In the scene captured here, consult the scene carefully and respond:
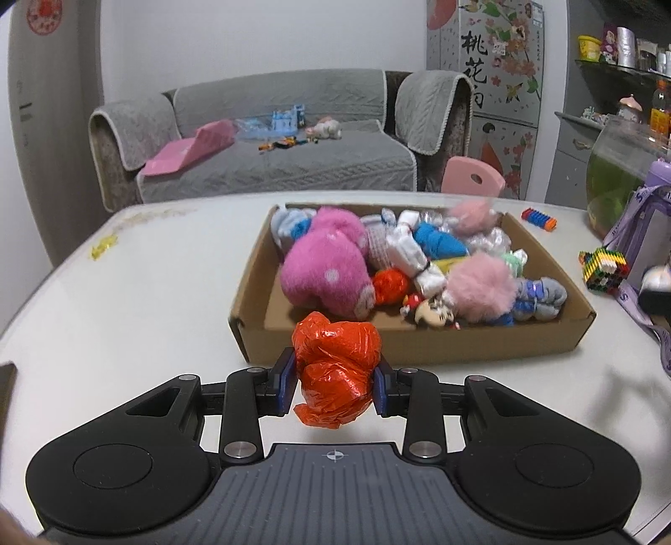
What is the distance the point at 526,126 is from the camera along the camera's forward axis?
119.7 cm

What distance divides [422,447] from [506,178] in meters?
1.670

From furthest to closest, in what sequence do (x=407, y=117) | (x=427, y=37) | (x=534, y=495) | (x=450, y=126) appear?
(x=427, y=37) > (x=407, y=117) > (x=450, y=126) > (x=534, y=495)

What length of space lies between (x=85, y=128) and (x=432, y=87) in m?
1.918

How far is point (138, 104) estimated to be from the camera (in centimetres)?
105.9

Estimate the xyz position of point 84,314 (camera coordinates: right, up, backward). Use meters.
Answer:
(-0.308, -0.035, -0.297)

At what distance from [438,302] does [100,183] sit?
152.1 centimetres

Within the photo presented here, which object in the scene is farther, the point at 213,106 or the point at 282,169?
the point at 213,106

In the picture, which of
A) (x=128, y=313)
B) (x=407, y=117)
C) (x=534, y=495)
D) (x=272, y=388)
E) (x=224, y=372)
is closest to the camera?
(x=534, y=495)

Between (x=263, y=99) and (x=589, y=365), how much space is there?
5.597 feet

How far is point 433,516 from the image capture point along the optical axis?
1.60 inches

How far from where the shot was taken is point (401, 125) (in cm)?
132.2

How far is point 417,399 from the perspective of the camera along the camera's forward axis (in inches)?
3.30

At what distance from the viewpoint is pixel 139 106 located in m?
1.061

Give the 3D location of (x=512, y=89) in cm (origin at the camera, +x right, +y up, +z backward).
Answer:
(83.6, 92.5, -108.7)

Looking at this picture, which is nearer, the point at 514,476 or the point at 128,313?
the point at 514,476

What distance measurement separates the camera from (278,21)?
1.245 m

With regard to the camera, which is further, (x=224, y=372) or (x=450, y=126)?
(x=450, y=126)

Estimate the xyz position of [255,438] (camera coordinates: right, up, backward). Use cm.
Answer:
(-1.8, -3.5, -6.5)

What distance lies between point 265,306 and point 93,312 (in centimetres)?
22.8

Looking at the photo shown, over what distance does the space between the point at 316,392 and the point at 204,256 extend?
333 mm

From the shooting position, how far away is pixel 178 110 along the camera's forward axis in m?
1.385

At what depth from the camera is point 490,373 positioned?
238 mm
